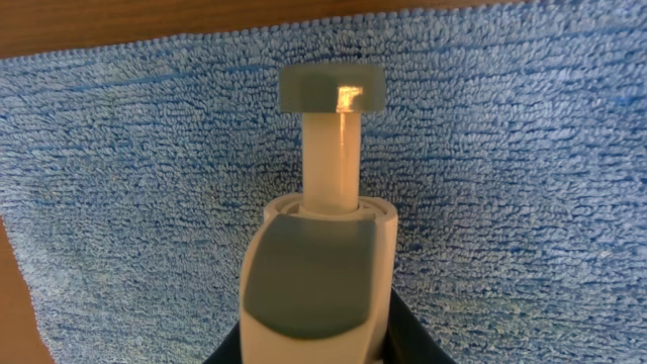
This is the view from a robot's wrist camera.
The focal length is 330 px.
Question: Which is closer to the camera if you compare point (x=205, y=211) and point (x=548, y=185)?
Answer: Point (x=548, y=185).

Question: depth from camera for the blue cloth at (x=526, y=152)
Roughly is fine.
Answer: 9 cm.

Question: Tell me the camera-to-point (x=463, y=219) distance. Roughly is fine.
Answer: 10 cm.

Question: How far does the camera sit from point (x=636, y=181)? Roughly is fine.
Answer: 8 cm.

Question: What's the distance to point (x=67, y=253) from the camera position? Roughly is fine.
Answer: 14 cm.

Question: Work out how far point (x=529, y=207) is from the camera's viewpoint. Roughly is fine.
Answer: 9 cm.

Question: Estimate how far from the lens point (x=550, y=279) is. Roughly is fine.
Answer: 10 cm.

